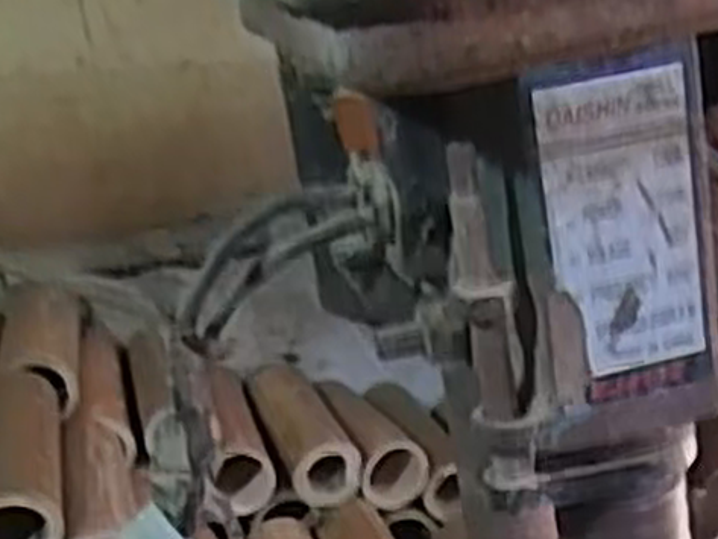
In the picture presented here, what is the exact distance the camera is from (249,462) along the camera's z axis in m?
0.90

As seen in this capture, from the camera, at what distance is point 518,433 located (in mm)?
326

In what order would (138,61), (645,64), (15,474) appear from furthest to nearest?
1. (138,61)
2. (15,474)
3. (645,64)

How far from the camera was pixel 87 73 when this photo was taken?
0.94 meters

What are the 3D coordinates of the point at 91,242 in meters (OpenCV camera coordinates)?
(-0.225, -0.022, 1.058)

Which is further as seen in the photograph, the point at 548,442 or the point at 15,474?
the point at 15,474

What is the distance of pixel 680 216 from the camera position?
12.50 inches

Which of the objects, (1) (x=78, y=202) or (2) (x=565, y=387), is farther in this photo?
(1) (x=78, y=202)

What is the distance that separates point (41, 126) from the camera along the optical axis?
3.133 ft

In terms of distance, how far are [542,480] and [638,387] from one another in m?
0.04

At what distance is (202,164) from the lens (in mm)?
1041

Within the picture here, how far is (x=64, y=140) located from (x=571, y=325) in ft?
2.36

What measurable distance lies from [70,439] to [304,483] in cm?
18.0

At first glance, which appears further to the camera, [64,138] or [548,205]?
[64,138]

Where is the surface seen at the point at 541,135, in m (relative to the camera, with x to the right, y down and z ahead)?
(0.046, -0.033, 0.304)

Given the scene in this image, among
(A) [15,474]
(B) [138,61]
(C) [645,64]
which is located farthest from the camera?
(B) [138,61]

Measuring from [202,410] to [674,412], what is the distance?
0.20 m

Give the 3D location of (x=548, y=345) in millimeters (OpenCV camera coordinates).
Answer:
(51, 20, 320)

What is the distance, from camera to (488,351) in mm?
327

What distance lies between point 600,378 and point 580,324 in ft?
0.06

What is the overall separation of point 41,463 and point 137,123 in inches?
13.82

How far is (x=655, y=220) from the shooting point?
317 mm

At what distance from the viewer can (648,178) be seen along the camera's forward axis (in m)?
0.31
